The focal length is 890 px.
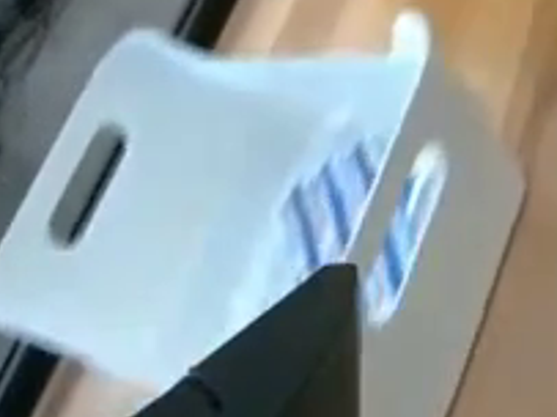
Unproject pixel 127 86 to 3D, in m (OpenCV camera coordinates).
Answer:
(-0.067, -0.056, 0.415)

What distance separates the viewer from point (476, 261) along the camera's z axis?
0.992 ft

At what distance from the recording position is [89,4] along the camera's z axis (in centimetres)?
291.8

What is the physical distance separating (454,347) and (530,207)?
6.0 cm

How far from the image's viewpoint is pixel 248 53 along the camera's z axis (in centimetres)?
49.5

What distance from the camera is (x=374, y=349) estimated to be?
26.8cm

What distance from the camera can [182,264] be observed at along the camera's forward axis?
0.433 m

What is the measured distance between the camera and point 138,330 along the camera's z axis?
1.395 ft

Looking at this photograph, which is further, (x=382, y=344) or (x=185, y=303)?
(x=185, y=303)

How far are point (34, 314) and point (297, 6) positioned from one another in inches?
8.36

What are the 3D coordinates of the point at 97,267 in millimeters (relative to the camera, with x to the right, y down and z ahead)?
(-79, 26, 415)

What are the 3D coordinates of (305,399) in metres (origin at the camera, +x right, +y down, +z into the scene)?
(0.003, 0.016, 0.077)

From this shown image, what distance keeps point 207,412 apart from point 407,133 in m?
0.202

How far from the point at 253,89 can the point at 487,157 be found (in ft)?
0.438

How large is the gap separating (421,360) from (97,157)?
0.195 metres

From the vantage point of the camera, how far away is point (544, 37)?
350 mm

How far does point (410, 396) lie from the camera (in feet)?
0.938

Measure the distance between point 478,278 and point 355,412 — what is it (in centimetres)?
20.6

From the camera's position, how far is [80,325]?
1.285ft
